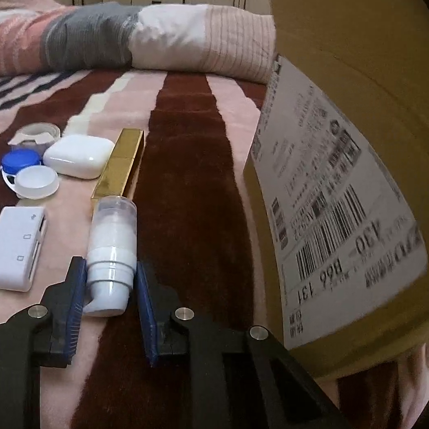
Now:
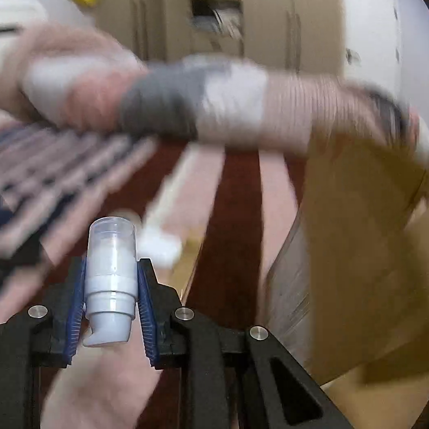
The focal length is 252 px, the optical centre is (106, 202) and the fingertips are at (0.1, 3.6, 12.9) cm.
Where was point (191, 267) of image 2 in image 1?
[131, 162]
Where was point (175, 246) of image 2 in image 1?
[107, 146]
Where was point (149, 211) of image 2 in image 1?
[74, 123]
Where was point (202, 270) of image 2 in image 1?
[152, 169]
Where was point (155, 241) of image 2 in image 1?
[81, 145]
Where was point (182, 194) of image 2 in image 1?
[115, 105]
